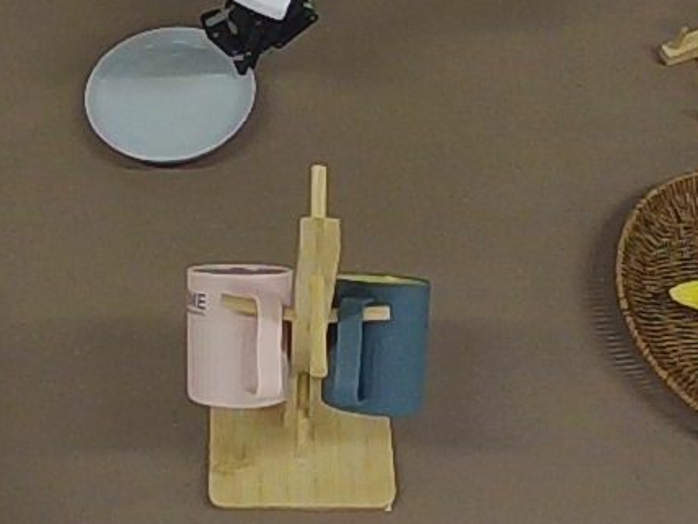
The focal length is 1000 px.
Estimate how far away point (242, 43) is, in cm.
105.9
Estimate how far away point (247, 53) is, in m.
1.07
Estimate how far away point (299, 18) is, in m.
1.06
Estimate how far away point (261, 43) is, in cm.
106.5
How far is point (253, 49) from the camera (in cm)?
107.8
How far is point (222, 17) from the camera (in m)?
1.01
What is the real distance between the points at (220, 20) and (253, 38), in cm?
4.6
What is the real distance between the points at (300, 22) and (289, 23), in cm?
1.5
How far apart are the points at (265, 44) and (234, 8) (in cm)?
7.8
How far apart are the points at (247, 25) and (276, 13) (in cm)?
12.3
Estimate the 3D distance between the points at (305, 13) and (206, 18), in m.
0.11
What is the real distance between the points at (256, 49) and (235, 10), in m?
0.08
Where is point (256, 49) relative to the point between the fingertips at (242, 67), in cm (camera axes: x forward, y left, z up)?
-4.1, -1.6, 1.7
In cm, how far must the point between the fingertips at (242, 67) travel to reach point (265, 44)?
5.7
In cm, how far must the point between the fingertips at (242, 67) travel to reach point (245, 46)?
6.0
